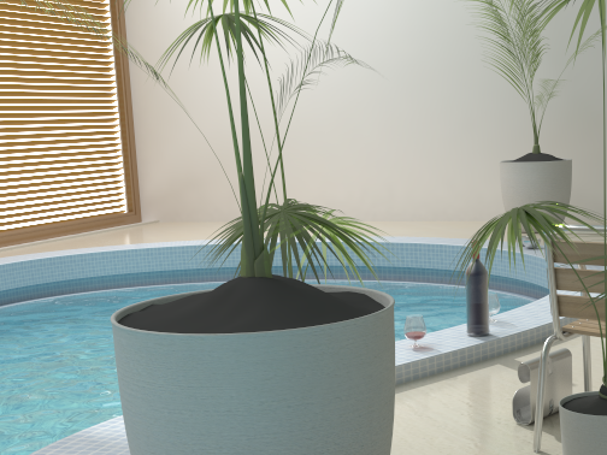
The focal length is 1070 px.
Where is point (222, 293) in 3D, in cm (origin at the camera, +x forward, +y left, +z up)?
(250, 19, -15)

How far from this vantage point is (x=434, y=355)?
444 cm

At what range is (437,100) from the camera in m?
10.9

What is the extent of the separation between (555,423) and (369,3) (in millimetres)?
8052

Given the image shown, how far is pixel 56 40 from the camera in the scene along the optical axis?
11700 millimetres

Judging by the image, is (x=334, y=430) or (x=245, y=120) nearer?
(x=334, y=430)

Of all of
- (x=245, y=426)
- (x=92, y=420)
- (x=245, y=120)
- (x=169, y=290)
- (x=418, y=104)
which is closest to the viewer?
(x=245, y=426)

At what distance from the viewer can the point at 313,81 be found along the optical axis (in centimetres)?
1147

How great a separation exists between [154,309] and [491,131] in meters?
8.44

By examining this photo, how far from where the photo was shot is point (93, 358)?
6.44m

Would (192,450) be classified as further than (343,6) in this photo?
No

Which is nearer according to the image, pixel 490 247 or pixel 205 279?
pixel 490 247

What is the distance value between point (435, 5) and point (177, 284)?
395cm

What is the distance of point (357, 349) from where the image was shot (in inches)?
91.3

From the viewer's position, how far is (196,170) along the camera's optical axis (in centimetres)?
1220

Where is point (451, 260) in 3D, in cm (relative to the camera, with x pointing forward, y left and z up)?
(833, -116, -26)

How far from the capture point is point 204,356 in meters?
2.24

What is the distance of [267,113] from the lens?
38.5ft

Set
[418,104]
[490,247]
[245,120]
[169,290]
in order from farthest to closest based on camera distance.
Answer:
1. [418,104]
2. [169,290]
3. [490,247]
4. [245,120]

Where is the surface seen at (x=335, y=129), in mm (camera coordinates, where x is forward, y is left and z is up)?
(11425, -345, 1033)

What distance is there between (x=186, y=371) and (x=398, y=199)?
9.05m

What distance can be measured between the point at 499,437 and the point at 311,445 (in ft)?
4.59

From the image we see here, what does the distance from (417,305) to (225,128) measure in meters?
4.95
